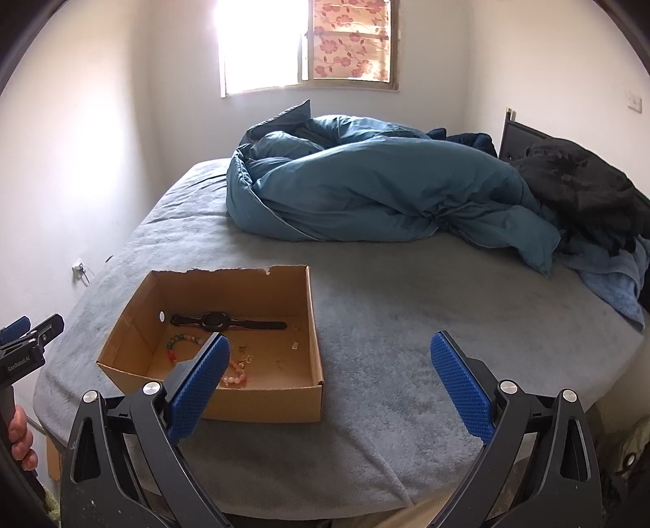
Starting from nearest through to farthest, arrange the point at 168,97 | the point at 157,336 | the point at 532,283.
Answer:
1. the point at 157,336
2. the point at 532,283
3. the point at 168,97

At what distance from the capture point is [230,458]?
228mm

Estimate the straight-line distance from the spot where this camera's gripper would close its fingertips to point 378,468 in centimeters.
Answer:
23.6

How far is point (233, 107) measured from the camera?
1538 mm

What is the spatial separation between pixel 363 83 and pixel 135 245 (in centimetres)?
189.5

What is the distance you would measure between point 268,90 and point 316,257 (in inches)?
65.00

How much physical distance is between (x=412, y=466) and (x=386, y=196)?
587 millimetres

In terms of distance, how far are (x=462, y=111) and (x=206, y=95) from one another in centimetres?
213.0

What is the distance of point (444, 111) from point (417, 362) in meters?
2.126

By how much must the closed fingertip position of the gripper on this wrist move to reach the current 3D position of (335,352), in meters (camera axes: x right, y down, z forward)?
(0.006, 0.101, 0.260)

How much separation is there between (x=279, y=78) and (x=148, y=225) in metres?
1.548

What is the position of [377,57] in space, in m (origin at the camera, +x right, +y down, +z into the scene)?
(0.369, -1.681, 1.442)

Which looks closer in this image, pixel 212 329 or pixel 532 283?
pixel 212 329

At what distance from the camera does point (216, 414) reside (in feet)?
0.830

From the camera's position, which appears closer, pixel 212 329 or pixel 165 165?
pixel 212 329

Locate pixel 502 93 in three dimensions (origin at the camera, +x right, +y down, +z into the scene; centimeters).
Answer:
(120.1, -122.2, 110.8)

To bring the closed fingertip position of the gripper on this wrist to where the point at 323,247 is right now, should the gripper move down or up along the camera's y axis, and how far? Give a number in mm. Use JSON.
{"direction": "up", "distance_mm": 91}

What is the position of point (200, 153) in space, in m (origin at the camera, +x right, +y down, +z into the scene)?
(-1.096, -0.951, 1.718)

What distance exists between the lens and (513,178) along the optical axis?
601 millimetres

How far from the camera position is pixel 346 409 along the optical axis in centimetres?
30.3

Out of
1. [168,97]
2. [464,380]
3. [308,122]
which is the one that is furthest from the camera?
[168,97]

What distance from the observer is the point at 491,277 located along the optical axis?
0.555m

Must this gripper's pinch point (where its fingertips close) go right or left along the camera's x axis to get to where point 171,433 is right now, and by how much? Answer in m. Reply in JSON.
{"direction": "left", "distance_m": 0.053}

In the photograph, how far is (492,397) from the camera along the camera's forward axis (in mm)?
64

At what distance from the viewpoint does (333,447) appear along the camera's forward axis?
25.5 centimetres

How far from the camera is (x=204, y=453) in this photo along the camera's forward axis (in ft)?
0.744

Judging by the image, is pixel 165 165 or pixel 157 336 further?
pixel 165 165
